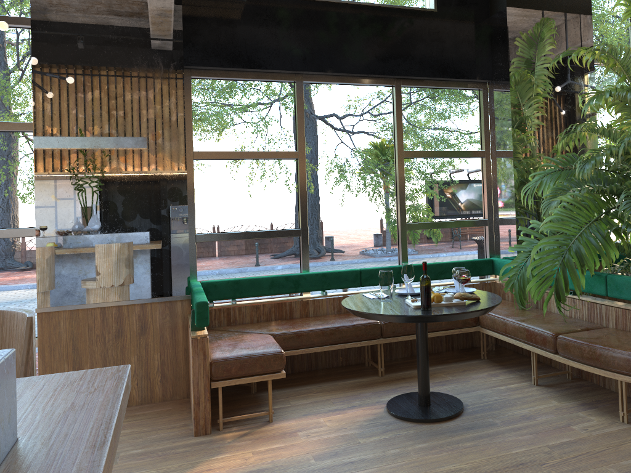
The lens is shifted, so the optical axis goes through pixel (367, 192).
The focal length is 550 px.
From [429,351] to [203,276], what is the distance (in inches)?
85.9

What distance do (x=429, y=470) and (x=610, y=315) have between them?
1.89 m

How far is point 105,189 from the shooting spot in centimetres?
403

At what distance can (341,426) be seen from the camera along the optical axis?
139 inches

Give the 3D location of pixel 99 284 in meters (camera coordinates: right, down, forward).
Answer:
(-1.96, 0.67, 3.99)

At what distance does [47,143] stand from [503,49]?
4.02 meters

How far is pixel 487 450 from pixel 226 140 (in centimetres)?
318

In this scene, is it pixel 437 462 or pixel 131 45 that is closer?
pixel 437 462

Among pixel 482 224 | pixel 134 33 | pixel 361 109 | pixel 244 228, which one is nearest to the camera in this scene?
pixel 134 33

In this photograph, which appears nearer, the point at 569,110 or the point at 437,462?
the point at 437,462

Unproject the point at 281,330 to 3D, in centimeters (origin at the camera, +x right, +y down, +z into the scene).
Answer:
(-67, 107, 424)

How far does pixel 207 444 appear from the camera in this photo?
3.33 metres

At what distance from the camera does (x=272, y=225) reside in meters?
4.87

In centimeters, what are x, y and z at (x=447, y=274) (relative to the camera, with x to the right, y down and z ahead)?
(76, 78, 522)

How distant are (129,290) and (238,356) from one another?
3.61ft

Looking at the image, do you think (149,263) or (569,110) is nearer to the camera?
(149,263)

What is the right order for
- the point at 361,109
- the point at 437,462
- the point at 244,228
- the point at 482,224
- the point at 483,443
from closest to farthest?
the point at 437,462 < the point at 483,443 < the point at 244,228 < the point at 361,109 < the point at 482,224

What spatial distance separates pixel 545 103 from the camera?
538cm

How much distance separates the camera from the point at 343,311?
4.86 metres

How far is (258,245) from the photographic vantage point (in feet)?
15.8

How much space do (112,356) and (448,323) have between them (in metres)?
2.64

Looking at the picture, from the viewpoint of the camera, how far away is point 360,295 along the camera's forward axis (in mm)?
4054

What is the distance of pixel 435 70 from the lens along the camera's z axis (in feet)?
17.4
